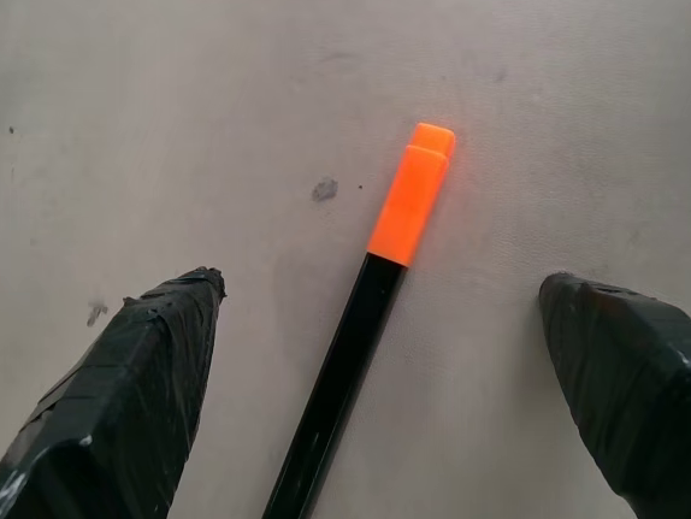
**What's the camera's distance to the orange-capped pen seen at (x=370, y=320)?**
4.3in.

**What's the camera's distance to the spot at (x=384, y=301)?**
4.2in.

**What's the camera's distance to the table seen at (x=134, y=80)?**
5.6in.

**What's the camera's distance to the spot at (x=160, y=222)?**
5.3in.

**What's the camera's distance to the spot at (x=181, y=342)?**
3.0in.

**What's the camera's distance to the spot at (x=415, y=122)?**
4.5in.

